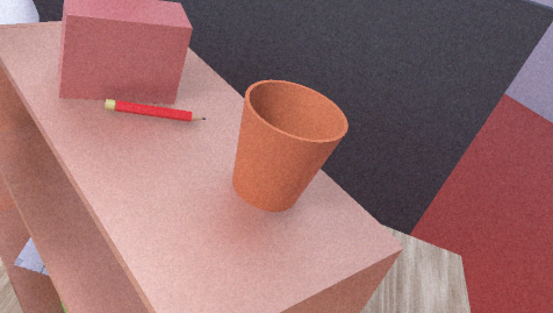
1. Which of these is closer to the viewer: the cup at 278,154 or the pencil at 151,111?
the cup
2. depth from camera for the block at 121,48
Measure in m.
0.427 m
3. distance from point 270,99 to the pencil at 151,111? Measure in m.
0.113 m
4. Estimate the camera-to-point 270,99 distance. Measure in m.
0.419 m
